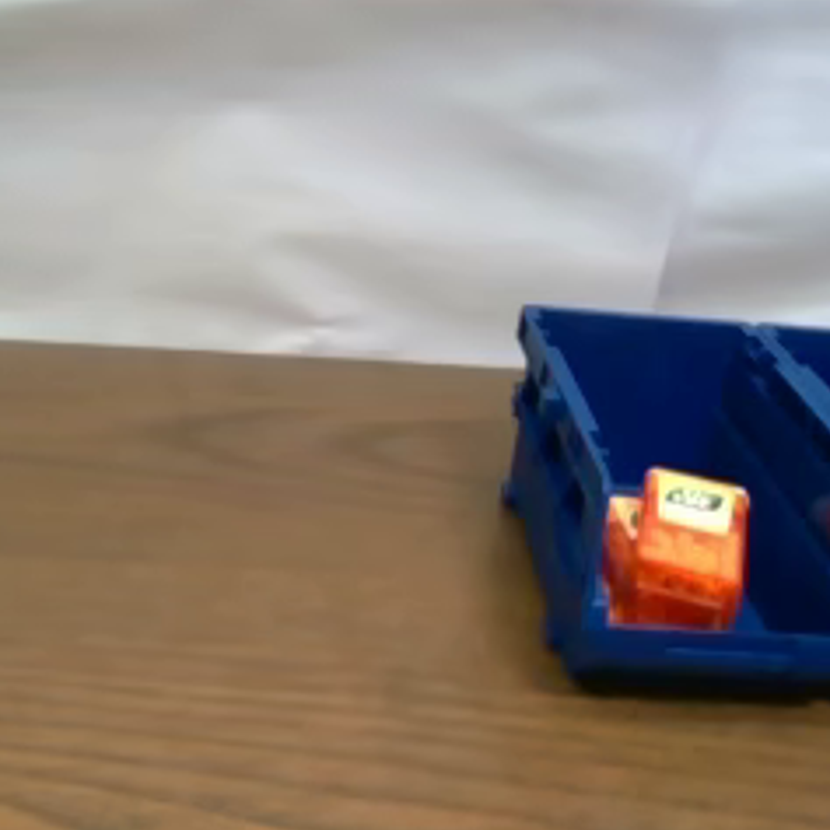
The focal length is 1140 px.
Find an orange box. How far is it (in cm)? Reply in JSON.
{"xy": [695, 516], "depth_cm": 40.1}
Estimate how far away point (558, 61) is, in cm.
53.5
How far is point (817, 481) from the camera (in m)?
0.408
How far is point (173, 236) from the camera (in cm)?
59.1
